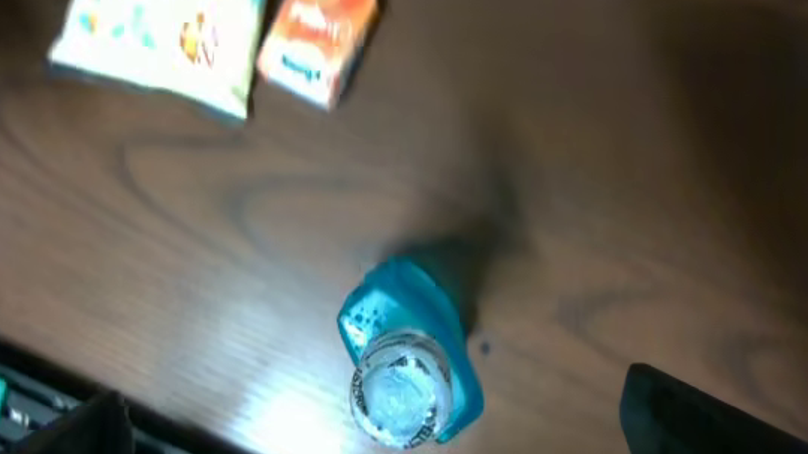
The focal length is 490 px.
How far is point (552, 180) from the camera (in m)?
0.305
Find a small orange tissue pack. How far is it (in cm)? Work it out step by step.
Location: (328, 9)
Opposite edges: (277, 16), (358, 52)
Apparent size = √((358 - 277)² + (52 - 16)²) = 89 px
True size ≈ 5.4 cm
Depth = focal length · true size / apparent size = 490 · 5.4 / 89 = 29.7 cm
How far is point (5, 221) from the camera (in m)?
0.355
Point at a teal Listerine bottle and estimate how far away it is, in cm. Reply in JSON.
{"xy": [415, 384], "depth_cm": 14.7}
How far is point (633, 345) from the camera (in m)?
0.300
